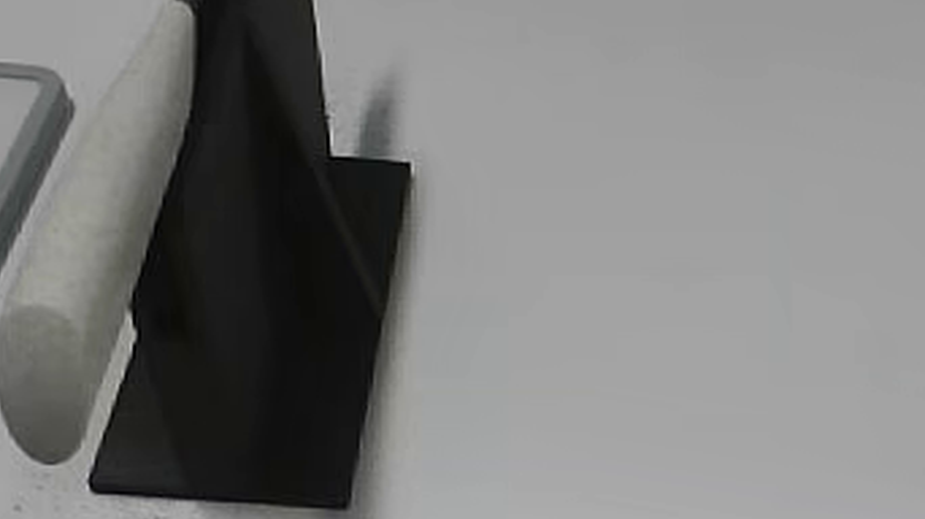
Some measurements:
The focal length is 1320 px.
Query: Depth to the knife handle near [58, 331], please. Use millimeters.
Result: ~256mm.
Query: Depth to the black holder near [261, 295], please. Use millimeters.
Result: ~400mm.
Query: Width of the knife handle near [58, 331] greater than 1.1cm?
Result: Yep.
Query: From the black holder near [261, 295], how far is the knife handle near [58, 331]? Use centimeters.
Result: ~14.7cm.
